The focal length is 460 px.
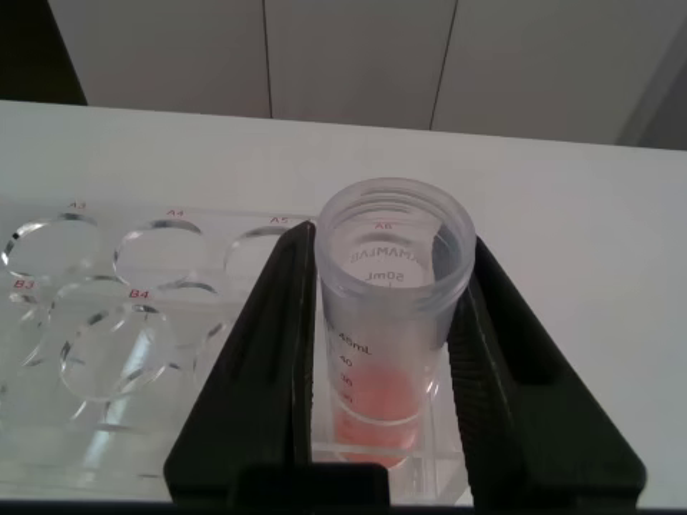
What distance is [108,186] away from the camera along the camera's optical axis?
26.4 cm

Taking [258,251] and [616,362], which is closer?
[616,362]

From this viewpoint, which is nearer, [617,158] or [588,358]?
[588,358]

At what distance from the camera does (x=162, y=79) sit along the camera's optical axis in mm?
745

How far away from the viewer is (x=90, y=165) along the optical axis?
0.906 ft

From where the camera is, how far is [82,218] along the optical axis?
0.245 m

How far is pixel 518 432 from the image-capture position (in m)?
0.069

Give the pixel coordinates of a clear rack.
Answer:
(23, 299)

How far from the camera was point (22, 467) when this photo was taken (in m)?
0.164

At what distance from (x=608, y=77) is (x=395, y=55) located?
0.359 metres

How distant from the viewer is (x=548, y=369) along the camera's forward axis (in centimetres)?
8.0

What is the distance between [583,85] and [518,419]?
0.887 meters

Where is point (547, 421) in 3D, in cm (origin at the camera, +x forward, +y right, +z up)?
(7.1, 3.1, -2.5)

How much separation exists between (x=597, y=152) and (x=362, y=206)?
0.248 meters

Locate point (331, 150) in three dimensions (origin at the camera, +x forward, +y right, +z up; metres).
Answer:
(0.291, -0.008, 0.067)

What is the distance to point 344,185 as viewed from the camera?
0.269 meters

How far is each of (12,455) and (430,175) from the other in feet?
0.792

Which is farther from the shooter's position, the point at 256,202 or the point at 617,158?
the point at 617,158
